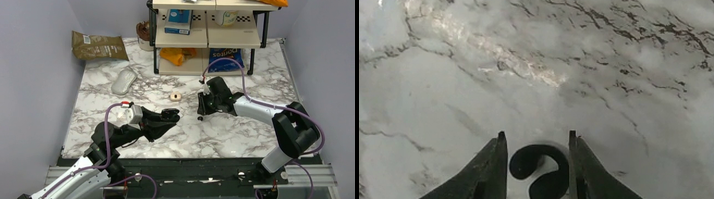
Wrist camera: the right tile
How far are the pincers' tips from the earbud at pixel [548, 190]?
About 4.3 centimeters
